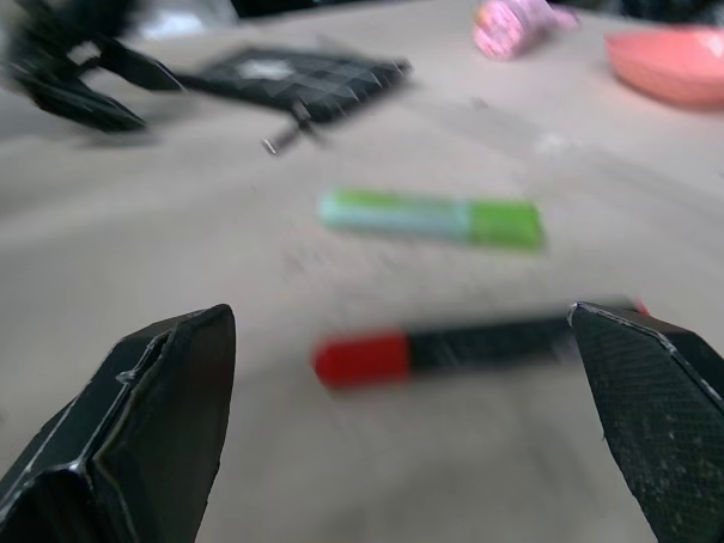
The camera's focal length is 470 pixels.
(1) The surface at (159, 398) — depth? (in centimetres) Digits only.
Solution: 6.4
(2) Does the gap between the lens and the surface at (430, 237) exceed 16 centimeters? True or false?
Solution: true
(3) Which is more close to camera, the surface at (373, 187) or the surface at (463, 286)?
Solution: surface at (463, 286)
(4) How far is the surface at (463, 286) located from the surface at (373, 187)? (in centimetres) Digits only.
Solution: 10.1
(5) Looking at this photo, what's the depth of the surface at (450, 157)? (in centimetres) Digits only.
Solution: 32.1
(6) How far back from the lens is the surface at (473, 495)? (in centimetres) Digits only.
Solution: 13.5
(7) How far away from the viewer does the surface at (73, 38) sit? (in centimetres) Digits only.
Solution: 32.1
